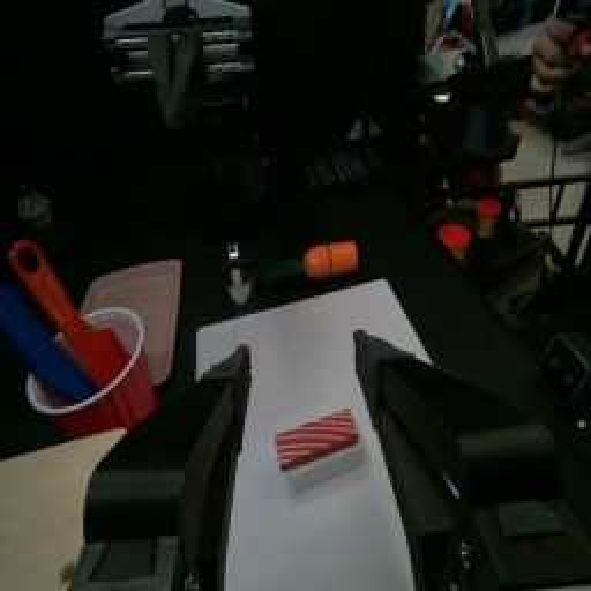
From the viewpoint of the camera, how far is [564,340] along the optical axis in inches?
13.60

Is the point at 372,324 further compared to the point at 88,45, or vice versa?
the point at 88,45

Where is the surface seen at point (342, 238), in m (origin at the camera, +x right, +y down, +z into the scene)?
(0.089, -0.074, 0.596)

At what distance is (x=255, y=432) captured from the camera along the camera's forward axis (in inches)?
14.88

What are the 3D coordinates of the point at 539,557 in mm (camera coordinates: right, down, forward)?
(45, 35, 65)

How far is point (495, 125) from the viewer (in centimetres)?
65.8

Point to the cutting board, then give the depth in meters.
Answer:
[379,532], 0.304 meters

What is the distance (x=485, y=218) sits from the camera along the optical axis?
76.5 centimetres

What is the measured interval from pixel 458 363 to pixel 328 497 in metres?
0.195

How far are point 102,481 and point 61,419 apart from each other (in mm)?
285

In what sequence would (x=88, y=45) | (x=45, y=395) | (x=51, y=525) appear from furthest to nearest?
(x=88, y=45), (x=45, y=395), (x=51, y=525)

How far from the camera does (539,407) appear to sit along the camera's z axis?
0.363 metres

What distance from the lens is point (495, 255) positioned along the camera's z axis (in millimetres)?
745

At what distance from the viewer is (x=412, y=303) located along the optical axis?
18.93 inches

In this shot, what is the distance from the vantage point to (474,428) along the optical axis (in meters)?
0.076

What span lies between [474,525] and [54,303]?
13.42 inches

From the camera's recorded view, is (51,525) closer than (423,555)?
No

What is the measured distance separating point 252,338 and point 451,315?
0.842ft
